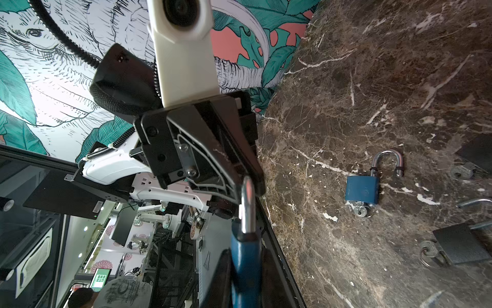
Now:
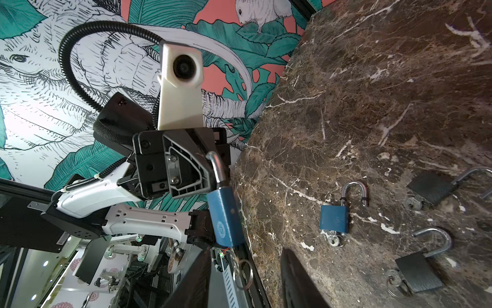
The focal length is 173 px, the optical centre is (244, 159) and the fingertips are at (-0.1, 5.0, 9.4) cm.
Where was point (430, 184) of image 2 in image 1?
[487, 150]
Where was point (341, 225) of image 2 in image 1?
[370, 196]
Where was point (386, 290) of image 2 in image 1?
[418, 260]
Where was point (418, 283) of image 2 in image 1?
[459, 255]
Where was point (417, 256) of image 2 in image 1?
[460, 228]
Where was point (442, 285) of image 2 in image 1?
[489, 257]
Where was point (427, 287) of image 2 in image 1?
[470, 259]
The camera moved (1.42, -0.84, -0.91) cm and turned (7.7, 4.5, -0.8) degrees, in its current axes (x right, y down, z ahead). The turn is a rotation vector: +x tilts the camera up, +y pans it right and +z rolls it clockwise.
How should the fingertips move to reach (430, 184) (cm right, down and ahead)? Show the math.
Match in image 1: (487, 150)
Lens distortion: small
Without the rotation = (487, 150) rotated by (-7.7, -4.5, 0.8) degrees = (451, 176)
Parallax in x = 451 - 430 = 21 px
Pixels from centre = 451 - 244 = 207 px
Depth = (focal length * move right - pixels from centre * move ahead) / parallax = (173 * 1.42 - 207 * (-0.91)) / 21 = (245.66 - (-188.37)) / 21 = 434.03 / 21 = 20.7 cm
Right of the camera ≈ 22.5 cm
Down from the camera ≈ 2.8 cm
From the fingertips = (right, down, depth) - fingertips = (22.5, 2.8, 20.7) - (-0.1, 5.0, 9.4) = (22.6, -2.2, 11.3) cm
Between the fingers? no
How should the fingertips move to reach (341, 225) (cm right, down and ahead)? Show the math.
Match in image 1: (370, 196)
Lens distortion: small
Without the rotation = (370, 196) rotated by (-7.7, -4.5, 0.8) degrees = (354, 220)
Parallax in x = 354 - 341 = 13 px
Pixels from centre = 354 - 244 = 110 px
Depth = (focal length * move right - pixels from centre * move ahead) / parallax = (173 * 1.42 - 110 * (-0.91)) / 13 = (245.66 - (-100.1)) / 13 = 345.76 / 13 = 26.6 cm
Right of the camera ≈ 15.1 cm
Down from the camera ≈ 9.5 cm
From the fingertips = (right, down, depth) - fingertips = (15.1, 9.5, 26.6) - (-0.1, 5.0, 9.4) = (15.2, 4.5, 17.2) cm
Between the fingers? no
